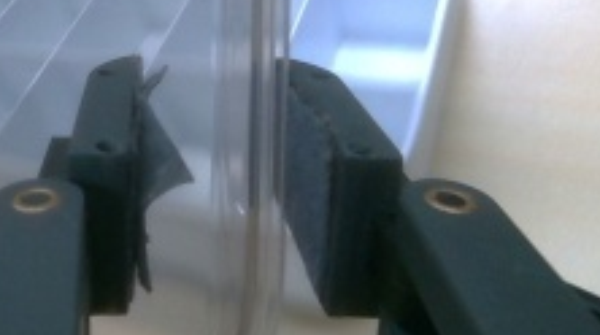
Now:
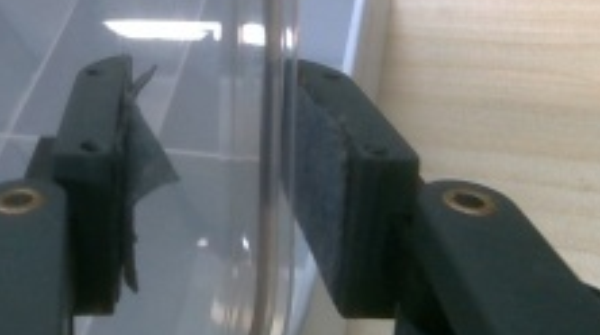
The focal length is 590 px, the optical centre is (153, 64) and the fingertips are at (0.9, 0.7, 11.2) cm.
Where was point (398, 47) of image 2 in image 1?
[471, 51]
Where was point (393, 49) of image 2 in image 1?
[465, 53]
